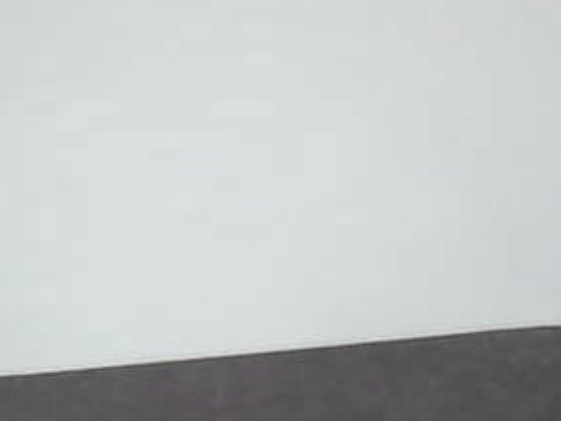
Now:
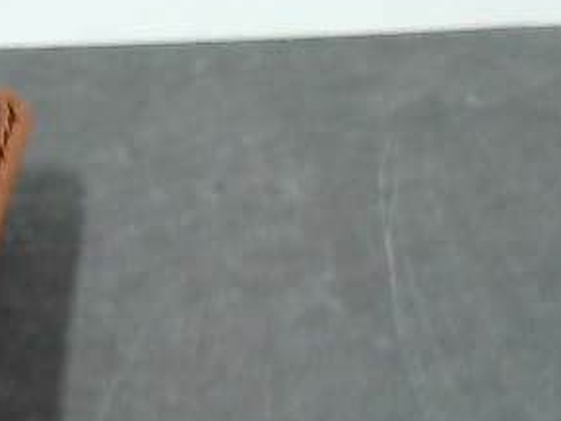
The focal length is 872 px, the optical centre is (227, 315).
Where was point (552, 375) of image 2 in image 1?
out of view
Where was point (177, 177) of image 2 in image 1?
out of view
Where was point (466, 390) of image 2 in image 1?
out of view
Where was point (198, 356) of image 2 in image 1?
out of view
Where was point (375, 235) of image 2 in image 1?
out of view
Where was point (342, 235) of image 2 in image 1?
out of view
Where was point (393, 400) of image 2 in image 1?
out of view
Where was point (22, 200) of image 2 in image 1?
out of view
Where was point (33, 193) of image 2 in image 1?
out of view
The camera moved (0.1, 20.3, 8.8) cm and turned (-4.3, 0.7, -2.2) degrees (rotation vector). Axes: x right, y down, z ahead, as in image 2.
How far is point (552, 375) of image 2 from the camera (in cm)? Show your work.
In image 1: out of view, so can't triangulate
Depth by eye ≈ 35.3 cm
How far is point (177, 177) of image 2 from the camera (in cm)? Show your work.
In image 1: out of view, so can't triangulate
Depth by eye ≈ 50.6 cm
